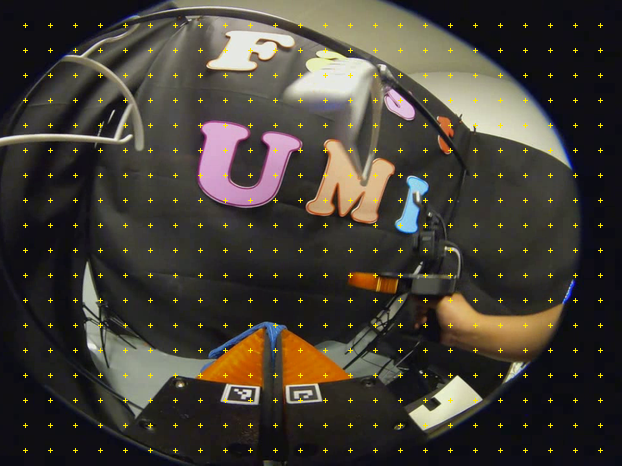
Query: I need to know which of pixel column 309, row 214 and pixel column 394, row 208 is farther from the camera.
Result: Pixel column 394, row 208 sits farther back.
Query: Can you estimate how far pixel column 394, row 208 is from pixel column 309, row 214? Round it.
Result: That's roughly 39 cm.
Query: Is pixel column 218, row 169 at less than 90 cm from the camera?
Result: yes
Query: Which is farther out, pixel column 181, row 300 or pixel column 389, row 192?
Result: Probably pixel column 389, row 192.
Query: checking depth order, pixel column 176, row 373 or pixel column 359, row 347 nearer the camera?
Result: Pixel column 176, row 373 is the nearer one.
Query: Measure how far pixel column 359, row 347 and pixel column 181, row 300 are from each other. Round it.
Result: 117 cm or so.
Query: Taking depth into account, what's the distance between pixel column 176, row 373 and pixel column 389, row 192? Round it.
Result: It's about 139 cm.
